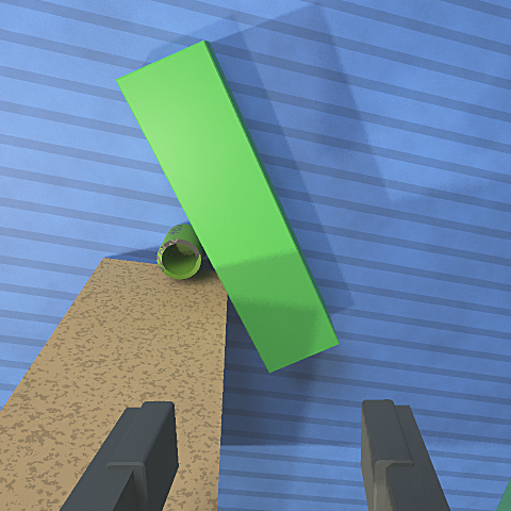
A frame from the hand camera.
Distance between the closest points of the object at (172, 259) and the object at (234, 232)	1.0 cm
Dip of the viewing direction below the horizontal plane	69°
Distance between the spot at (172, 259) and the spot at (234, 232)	8.1 cm
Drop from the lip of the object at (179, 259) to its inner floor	3.5 cm
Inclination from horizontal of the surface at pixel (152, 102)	0°
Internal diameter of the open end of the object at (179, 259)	2.4 cm
